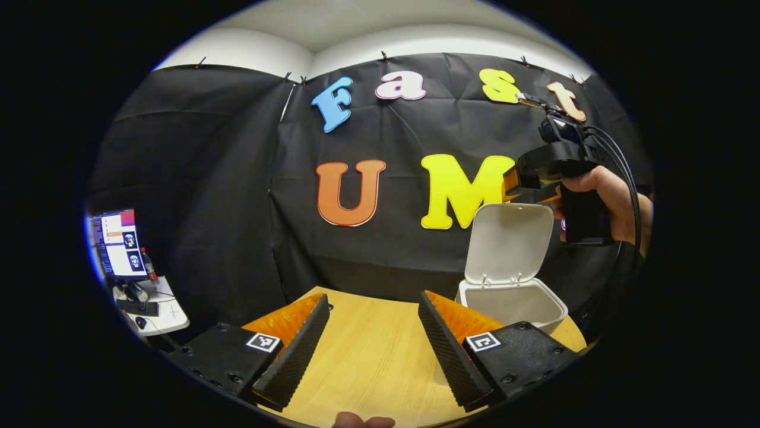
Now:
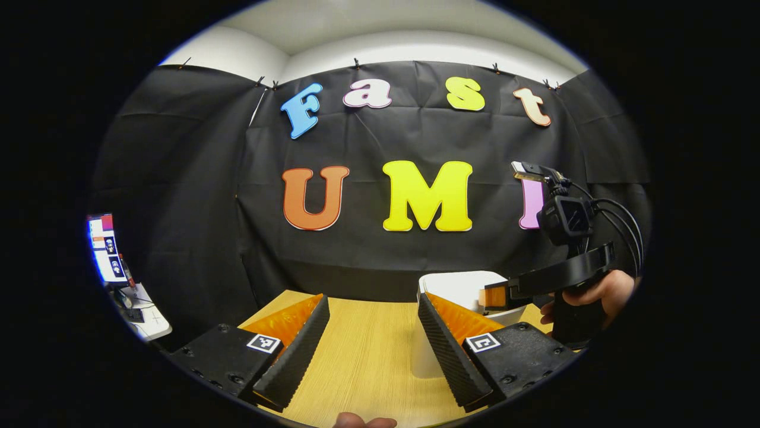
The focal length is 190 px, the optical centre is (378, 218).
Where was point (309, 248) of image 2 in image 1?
[343, 245]
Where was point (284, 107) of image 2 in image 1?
[314, 101]
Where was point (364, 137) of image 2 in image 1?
[400, 130]
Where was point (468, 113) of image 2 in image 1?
[506, 106]
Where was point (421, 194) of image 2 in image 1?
[461, 189]
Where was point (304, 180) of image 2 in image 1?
[339, 174]
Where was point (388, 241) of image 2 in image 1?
[426, 239]
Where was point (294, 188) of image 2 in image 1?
[329, 182]
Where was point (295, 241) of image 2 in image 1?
[329, 237]
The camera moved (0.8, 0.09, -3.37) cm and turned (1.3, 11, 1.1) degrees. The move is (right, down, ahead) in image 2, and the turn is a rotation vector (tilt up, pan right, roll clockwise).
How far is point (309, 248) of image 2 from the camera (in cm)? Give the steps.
Match in image 1: (343, 245)
Lens distortion: small
Corrected for the turn = (343, 245) rotated by (-1.3, -11, -1.1) degrees = (304, 252)
Shift in x = 304 - 309 = -5 px, too small to triangulate
Depth ≈ 69.6 cm
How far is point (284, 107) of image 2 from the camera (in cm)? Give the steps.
Match in image 1: (314, 101)
Lens distortion: too large to triangulate
Depth ≈ 67.6 cm
